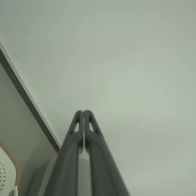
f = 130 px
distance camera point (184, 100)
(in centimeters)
72.4 cm
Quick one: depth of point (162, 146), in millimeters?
903 mm
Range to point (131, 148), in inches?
36.1 in
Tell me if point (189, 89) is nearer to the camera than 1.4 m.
yes
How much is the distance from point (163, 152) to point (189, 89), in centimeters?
47.7 cm
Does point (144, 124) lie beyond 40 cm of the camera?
yes
